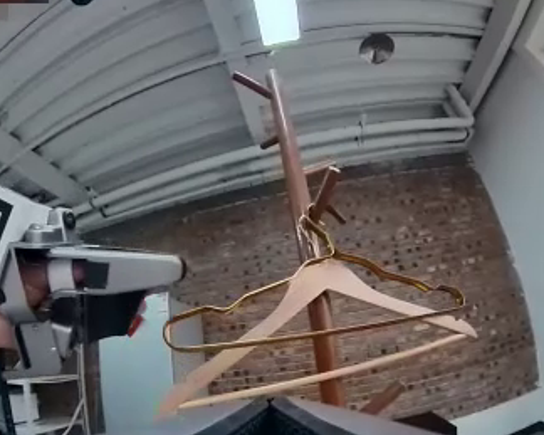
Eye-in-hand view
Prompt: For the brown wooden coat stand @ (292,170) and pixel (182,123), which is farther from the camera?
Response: pixel (182,123)

